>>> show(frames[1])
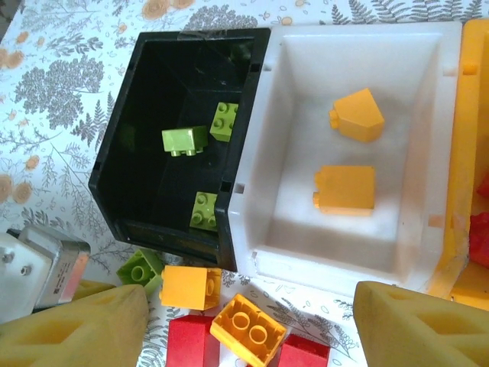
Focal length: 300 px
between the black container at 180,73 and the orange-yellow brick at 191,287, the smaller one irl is the orange-yellow brick.
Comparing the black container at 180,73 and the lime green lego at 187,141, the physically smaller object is the lime green lego.
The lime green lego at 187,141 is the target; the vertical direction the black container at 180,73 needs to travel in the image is down.
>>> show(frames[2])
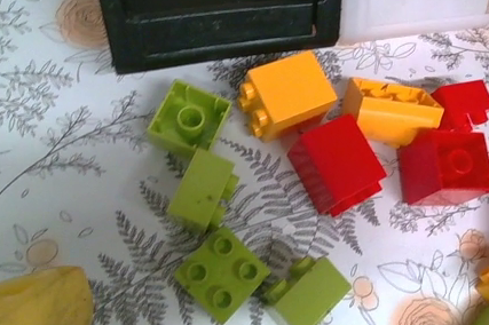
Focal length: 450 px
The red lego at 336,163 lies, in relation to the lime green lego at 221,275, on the right side of it in the image.
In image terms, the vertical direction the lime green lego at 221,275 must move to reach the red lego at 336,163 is up.
